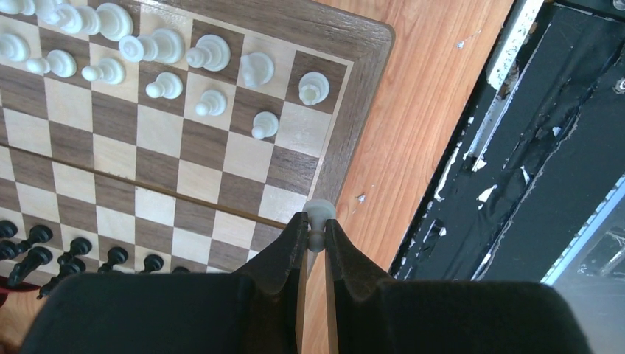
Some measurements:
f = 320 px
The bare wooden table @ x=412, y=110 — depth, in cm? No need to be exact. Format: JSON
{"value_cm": 22}
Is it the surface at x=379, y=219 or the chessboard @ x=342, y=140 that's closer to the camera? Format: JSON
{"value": "chessboard @ x=342, y=140"}
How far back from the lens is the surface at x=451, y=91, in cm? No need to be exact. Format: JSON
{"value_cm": 21}
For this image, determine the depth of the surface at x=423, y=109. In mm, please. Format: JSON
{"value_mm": 216}
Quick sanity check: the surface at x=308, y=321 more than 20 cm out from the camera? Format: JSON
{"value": true}
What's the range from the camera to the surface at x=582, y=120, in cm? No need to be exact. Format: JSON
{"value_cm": 21}
